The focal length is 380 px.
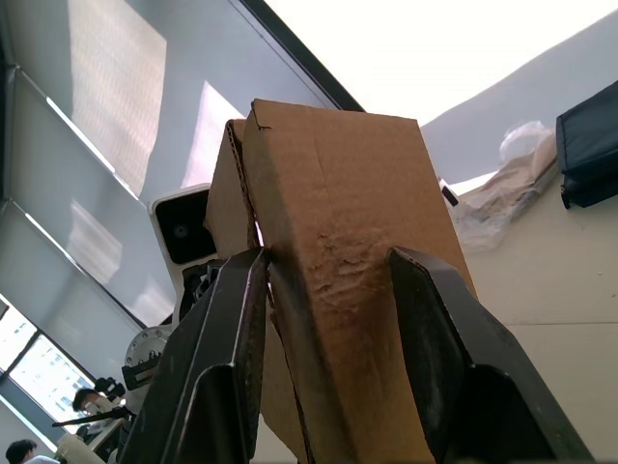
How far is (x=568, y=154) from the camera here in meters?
0.46

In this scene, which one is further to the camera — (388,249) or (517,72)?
(517,72)

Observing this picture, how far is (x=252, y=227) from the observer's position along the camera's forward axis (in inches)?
4.50

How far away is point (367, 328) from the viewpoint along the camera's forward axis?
9.2cm

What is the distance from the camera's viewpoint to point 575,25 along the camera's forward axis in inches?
24.68

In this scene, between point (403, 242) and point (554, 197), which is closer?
point (403, 242)

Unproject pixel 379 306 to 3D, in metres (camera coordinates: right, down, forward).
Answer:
(0.018, 0.020, 0.096)

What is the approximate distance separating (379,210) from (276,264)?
0.108 ft

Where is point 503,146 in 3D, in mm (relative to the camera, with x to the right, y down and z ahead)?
(355, -149, 681)

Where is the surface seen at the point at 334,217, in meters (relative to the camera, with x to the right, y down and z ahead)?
(0.007, -0.003, 0.098)

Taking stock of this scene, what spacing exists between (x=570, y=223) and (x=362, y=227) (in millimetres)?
446

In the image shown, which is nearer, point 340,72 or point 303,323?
point 303,323

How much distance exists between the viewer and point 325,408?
0.09 metres

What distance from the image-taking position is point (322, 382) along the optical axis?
8.7cm

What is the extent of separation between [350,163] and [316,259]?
31mm

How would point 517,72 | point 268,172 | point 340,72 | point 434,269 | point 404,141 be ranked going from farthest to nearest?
point 340,72, point 517,72, point 404,141, point 268,172, point 434,269

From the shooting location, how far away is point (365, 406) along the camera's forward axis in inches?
3.40

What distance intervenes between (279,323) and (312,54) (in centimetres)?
105.6

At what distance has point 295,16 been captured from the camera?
102.0 cm

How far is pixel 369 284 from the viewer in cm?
9.6

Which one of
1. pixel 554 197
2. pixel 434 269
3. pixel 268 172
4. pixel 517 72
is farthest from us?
pixel 517 72

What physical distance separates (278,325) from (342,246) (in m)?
0.03

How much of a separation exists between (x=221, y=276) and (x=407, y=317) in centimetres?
4.1
